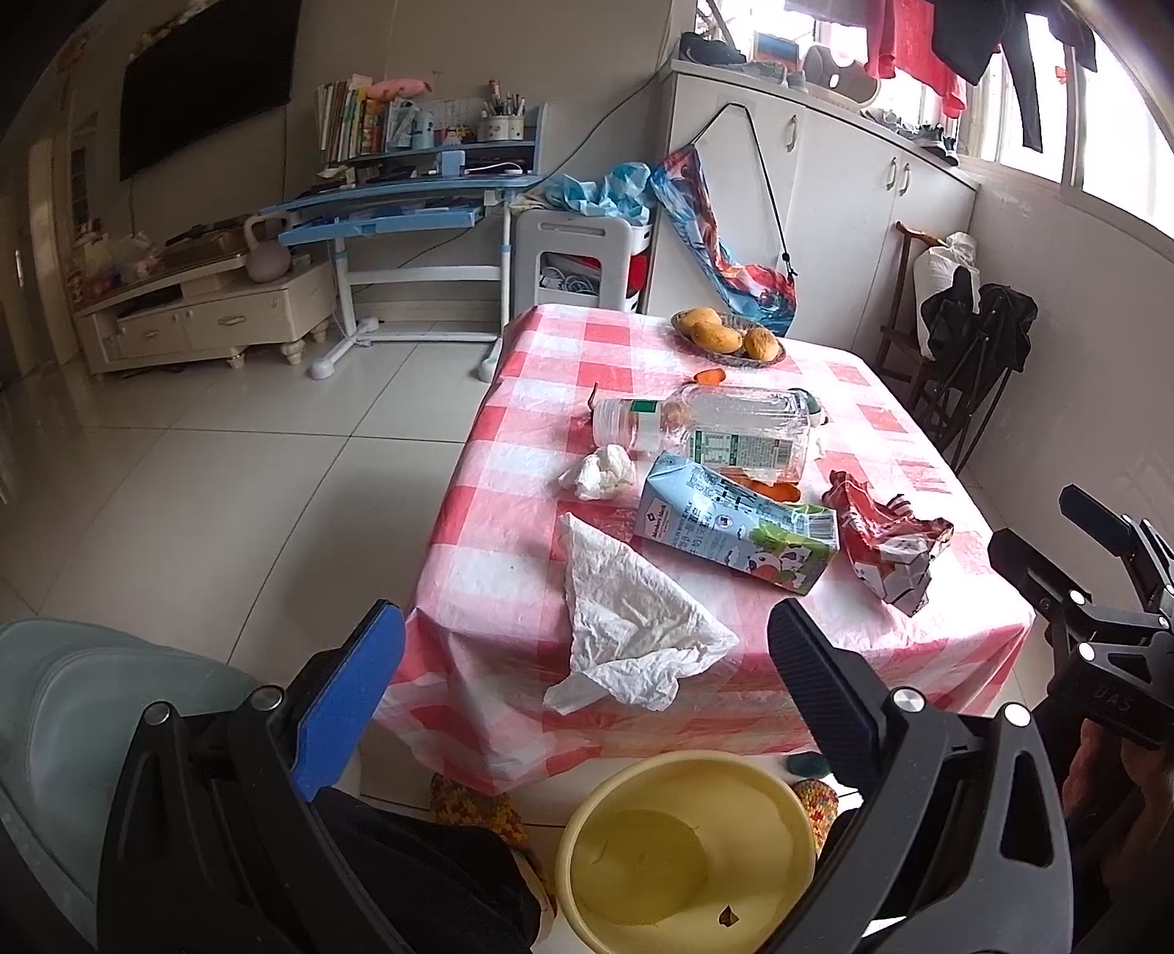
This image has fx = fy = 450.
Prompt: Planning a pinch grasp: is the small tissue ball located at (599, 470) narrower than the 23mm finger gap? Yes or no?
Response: no

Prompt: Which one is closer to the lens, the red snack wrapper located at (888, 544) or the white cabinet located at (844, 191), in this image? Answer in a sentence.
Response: Between the red snack wrapper located at (888, 544) and the white cabinet located at (844, 191), the one more in the foreground is the red snack wrapper.

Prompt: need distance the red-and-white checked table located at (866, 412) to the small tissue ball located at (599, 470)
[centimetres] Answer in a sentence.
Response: The red-and-white checked table located at (866, 412) and the small tissue ball located at (599, 470) sit about 36.3cm from each other.

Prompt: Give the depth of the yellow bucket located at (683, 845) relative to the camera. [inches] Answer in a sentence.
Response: The camera is separated from the yellow bucket located at (683, 845) by 16.0in.

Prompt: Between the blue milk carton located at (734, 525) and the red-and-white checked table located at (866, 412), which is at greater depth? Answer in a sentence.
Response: Between the blue milk carton located at (734, 525) and the red-and-white checked table located at (866, 412), the object deeper in the scene is the red-and-white checked table.

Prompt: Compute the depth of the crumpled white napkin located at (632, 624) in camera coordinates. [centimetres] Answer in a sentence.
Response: The crumpled white napkin located at (632, 624) is at a depth of 22.1cm.

